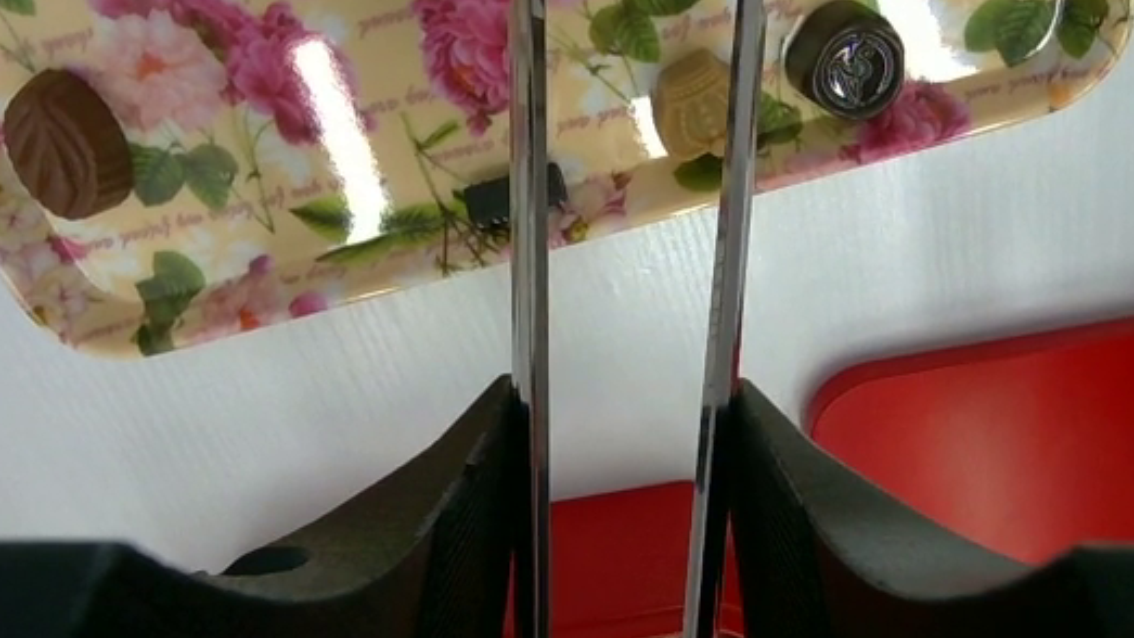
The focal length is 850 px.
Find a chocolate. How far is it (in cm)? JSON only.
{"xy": [63, 139], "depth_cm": 20.3}
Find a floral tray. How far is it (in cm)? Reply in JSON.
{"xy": [304, 87], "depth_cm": 21.4}
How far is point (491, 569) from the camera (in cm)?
10.1
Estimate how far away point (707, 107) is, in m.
0.207
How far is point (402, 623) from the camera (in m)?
0.064
